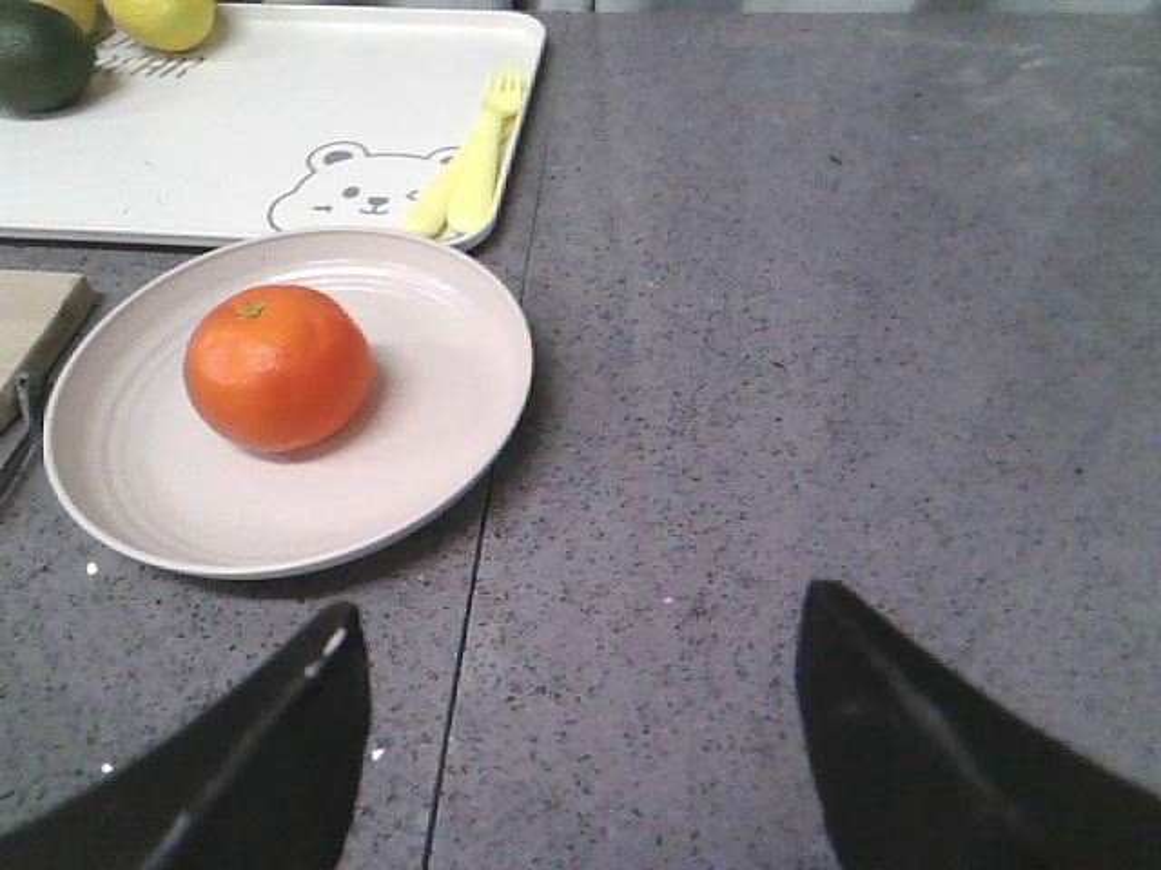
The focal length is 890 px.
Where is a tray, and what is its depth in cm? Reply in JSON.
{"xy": [231, 140], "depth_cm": 54.8}
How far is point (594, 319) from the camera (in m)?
0.434
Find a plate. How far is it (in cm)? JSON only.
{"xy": [151, 481], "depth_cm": 37.1}
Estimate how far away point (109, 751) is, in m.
0.297
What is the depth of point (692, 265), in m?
0.459
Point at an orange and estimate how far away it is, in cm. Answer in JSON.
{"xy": [280, 370], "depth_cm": 35.1}
